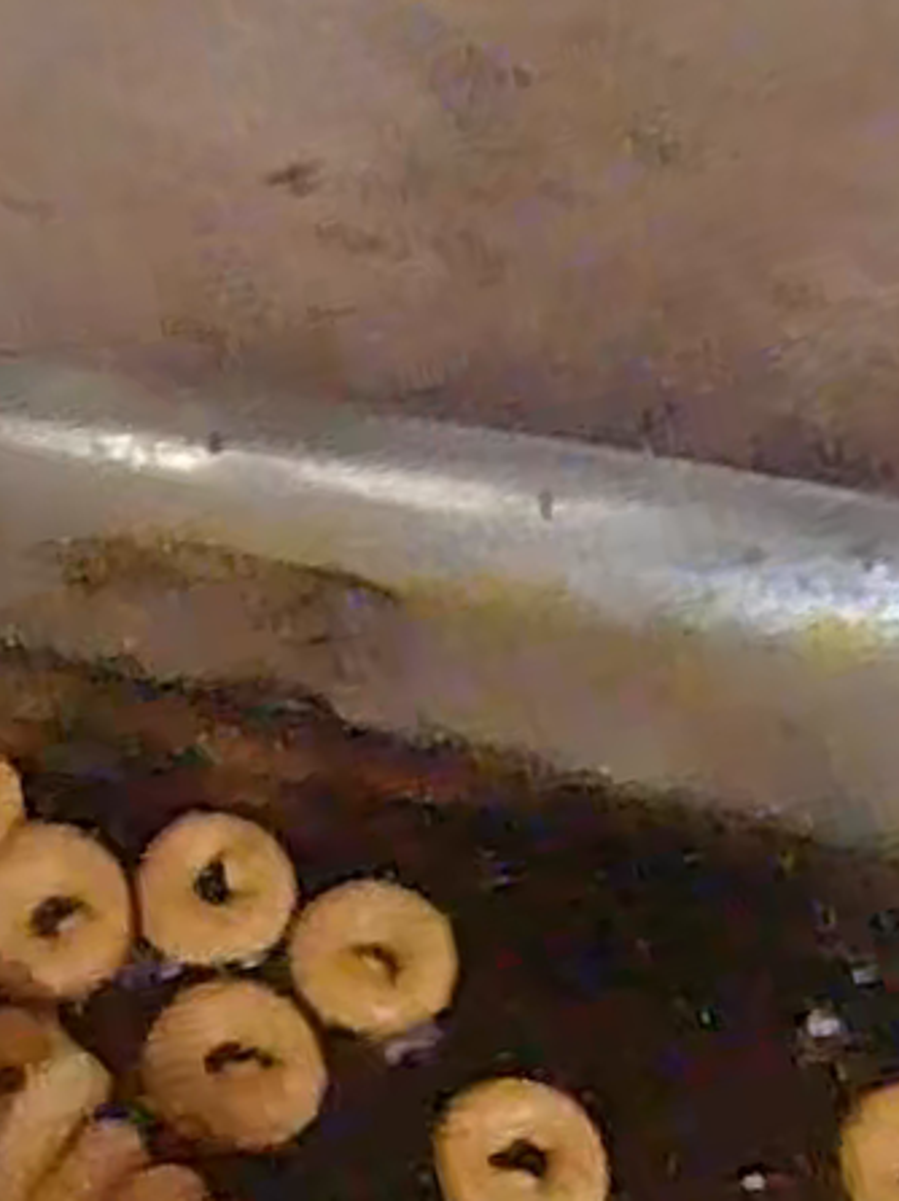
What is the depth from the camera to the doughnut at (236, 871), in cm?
93.3
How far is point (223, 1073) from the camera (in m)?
0.88
